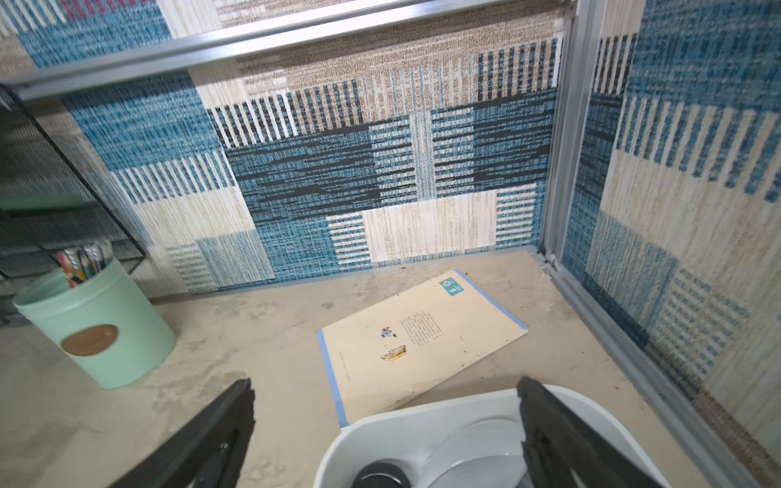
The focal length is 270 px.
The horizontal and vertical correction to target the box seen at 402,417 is 1.4 cm to the right and 16.2 cm down.
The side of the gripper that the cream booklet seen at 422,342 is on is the right.
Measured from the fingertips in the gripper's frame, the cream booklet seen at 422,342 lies 4.9 cm to the right, 20.3 cm down and 22.5 cm forward.
